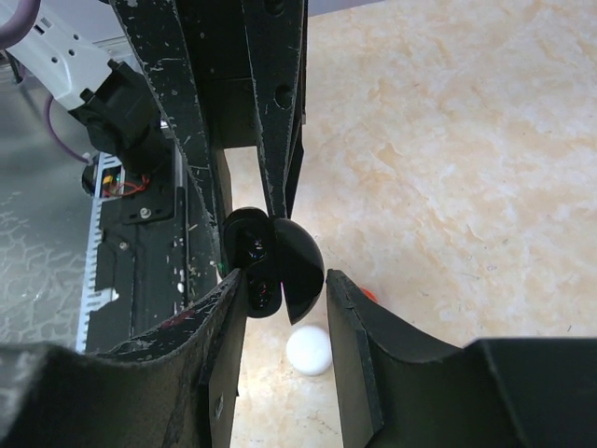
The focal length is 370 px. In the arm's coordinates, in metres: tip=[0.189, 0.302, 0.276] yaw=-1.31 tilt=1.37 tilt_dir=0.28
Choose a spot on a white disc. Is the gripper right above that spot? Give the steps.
White disc: at (308, 347)
Where the gripper would land: (290, 282)
Offset right in the picture ≈ -0.006 m (measured parallel to the ground, though from here the point appears right of the landing spot)
Offset up in the picture ≈ 0.015 m (measured parallel to the ground, though from here the point appears below the landing spot)
Picture right, in the arm's axes = (cos(yaw), sin(yaw)) = (cos(-1.31), sin(-1.31)) = (0.258, -0.966)
Picture up, in the arm's axes = (-sin(yaw), cos(yaw)) = (0.966, 0.258)
Move = offset right × picture right + offset up × picture up = -0.006 × (0.258, -0.966) + 0.015 × (0.966, 0.258) = (0.013, 0.010) m
New position = tip + move = (0.189, 0.302) + (0.013, 0.010) = (0.202, 0.312) m
Length of the move = √(0.013² + 0.010²) = 0.016 m
Lined up (within 0.02 m)? 0.016 < 0.02, so yes
